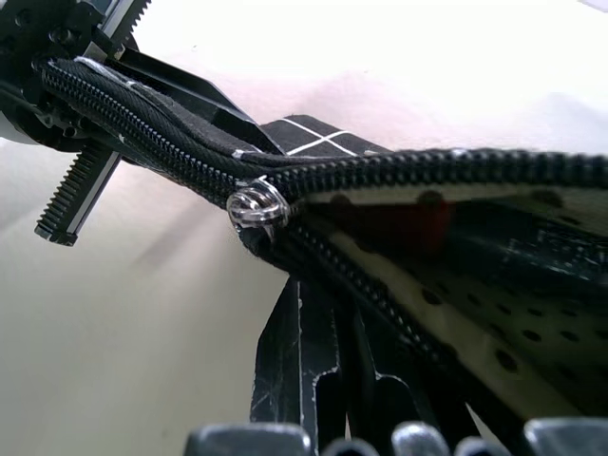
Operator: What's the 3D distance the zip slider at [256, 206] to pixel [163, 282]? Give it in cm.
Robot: 12.9 centimetres
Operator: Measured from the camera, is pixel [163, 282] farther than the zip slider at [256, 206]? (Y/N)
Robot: Y
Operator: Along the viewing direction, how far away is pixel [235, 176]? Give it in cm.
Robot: 6.5 centimetres
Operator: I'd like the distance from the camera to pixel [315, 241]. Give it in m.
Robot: 0.062 metres
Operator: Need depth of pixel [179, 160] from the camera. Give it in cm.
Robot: 7.0 centimetres
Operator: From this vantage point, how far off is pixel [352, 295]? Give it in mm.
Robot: 63 millimetres
